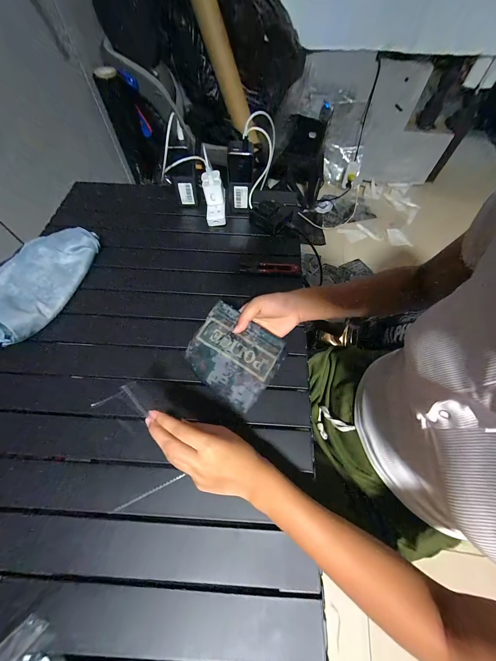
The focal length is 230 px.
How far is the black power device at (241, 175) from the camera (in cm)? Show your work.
Opposite edges: (240, 140), (240, 212)
Real size ≈ 15.9 cm
Size in the image = 212 - 140 = 72 px
Distance = focal length × real size / size in the image = 230 × 15.9 / 72 = 50.8 cm
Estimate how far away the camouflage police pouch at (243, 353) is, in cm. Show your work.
Opposite edges: (196, 331), (270, 381)
Real size ≈ 13.1 cm
Size in the image = √((270 - 196)² + (381 - 331)²) = 89 px
Distance = focal length × real size / size in the image = 230 × 13.1 / 89 = 33.9 cm
